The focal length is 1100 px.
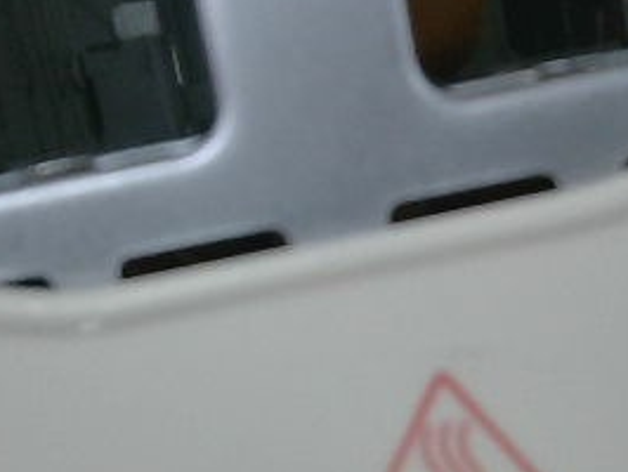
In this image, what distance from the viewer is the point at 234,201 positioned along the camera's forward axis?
8.7cm

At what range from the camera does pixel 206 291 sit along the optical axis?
0.277 ft

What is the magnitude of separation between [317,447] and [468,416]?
1.2 cm

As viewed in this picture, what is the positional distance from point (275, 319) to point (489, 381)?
1.7 centimetres

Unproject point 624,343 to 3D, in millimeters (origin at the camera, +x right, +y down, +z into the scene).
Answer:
(24, 8, 85)

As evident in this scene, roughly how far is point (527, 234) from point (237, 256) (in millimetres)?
23

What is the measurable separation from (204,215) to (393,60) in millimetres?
19

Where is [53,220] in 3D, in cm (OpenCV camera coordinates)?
(-2.0, -0.1, 8.7)

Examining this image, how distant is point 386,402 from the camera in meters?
0.08

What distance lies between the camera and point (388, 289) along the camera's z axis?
8.4 centimetres

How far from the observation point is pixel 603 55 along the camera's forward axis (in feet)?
0.30

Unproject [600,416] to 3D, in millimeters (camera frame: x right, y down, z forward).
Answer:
(22, 14, 85)

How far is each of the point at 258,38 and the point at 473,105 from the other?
0.02 m

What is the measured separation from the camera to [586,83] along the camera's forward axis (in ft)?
0.29

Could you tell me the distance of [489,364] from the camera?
0.08m

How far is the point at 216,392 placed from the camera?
0.08 meters

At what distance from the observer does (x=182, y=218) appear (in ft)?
0.28
